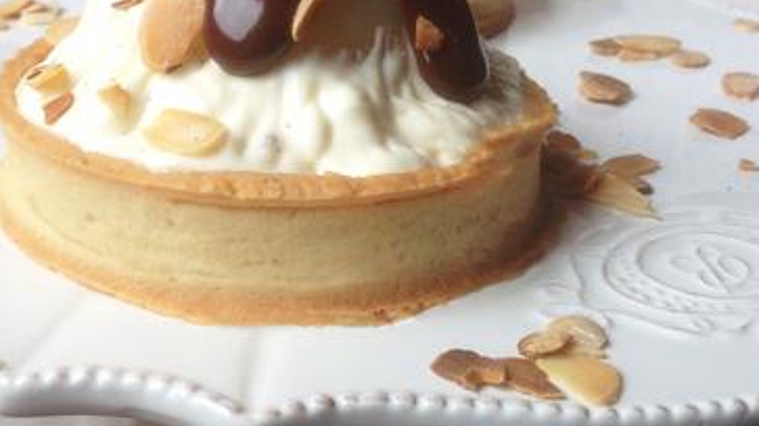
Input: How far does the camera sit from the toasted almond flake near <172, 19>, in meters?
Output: about 0.344 meters
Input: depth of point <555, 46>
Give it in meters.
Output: about 0.459 meters
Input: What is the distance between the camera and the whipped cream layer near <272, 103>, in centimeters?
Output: about 34.0 centimeters
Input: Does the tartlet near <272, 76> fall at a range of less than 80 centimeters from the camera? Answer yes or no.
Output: yes
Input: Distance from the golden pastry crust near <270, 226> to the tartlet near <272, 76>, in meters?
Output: about 0.023 meters
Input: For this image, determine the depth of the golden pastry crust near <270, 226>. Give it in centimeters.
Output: about 33.4 centimeters
